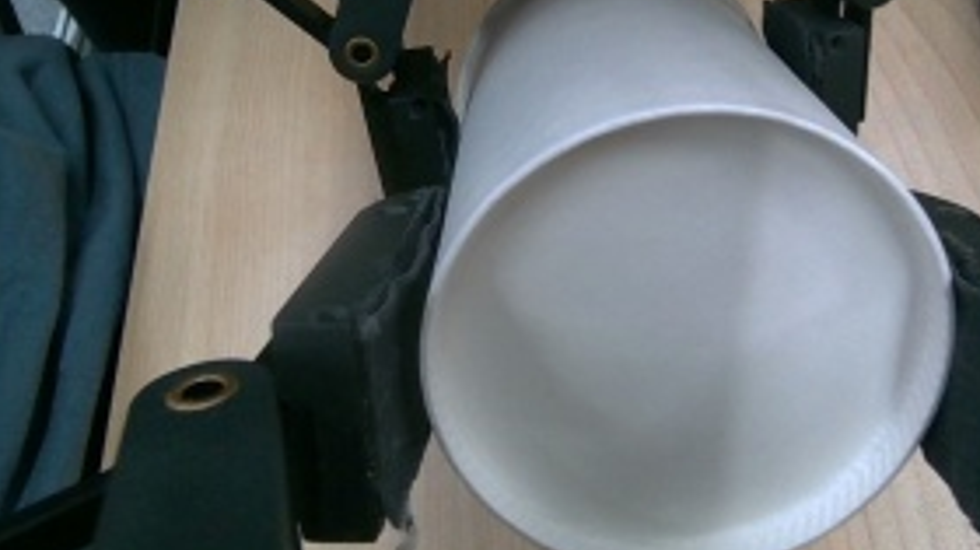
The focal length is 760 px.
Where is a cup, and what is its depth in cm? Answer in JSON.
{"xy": [687, 320], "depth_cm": 7.8}
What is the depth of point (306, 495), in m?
0.072
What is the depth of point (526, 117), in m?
0.079
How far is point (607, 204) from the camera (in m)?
0.073
